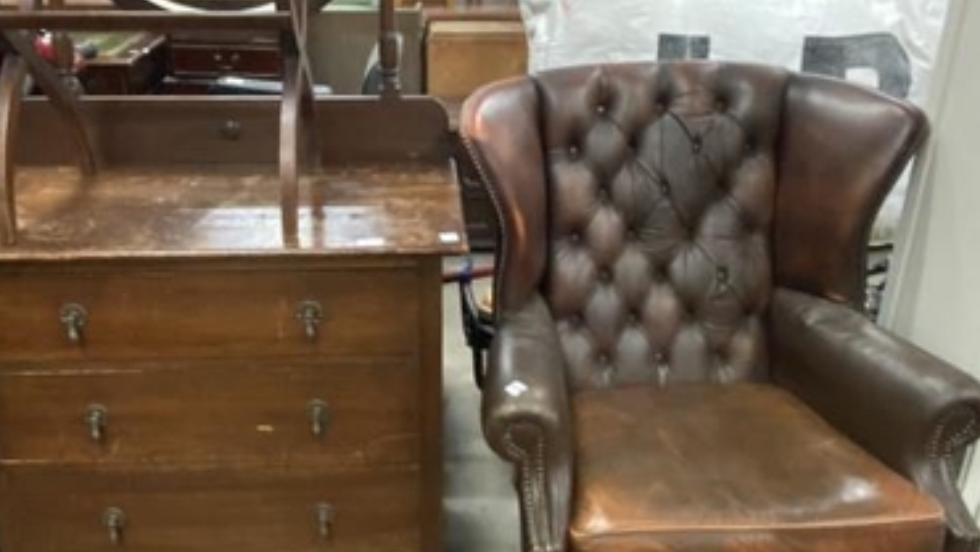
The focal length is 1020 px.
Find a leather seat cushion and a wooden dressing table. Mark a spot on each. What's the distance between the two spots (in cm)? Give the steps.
Leather seat cushion: pixel (733, 492), depth ≈ 148.8 cm
Wooden dressing table: pixel (194, 254), depth ≈ 146.2 cm
Gap across the image ≈ 85.1 cm
Depth gap = 148.8 - 146.2 = 2.6 cm
Straight-line distance = sqrt(gap across the image^2 + depth gap^2) = sqrt(85.1^2 + 2.6^2) = 85.1 cm
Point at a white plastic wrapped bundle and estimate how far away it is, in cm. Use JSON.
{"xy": [738, 6], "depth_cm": 236.7}
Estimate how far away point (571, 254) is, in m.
1.809
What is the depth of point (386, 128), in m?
1.752
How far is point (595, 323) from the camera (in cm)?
182.3
